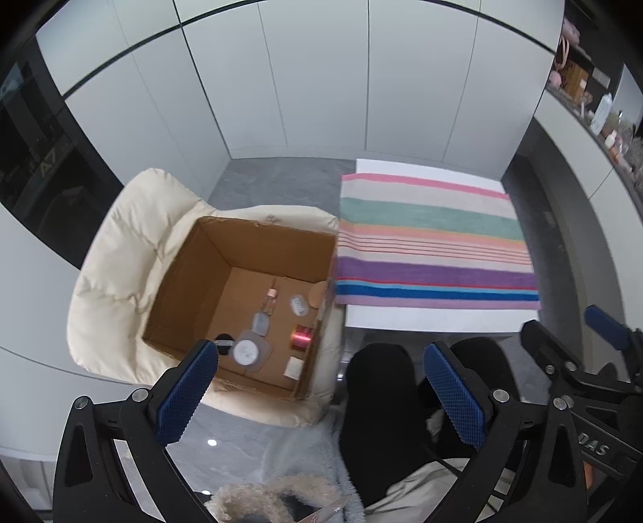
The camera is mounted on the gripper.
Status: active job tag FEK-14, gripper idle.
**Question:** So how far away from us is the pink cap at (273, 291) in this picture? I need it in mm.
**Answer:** 585 mm.

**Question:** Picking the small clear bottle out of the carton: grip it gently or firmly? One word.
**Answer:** Gently

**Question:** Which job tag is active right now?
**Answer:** The active job tag is FEK-14.

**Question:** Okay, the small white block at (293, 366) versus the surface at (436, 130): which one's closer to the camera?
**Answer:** The small white block at (293, 366).

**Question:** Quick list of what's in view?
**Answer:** A cardboard box of small items on a cream padded seat, a striped cloth on a white surface, white cabinets, a person's dark-clothed legs and black gripper parts with blue pads.

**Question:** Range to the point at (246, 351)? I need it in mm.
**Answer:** 501 mm.

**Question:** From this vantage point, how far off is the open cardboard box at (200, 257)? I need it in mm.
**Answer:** 501 mm.

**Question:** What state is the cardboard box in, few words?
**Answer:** Open at the top

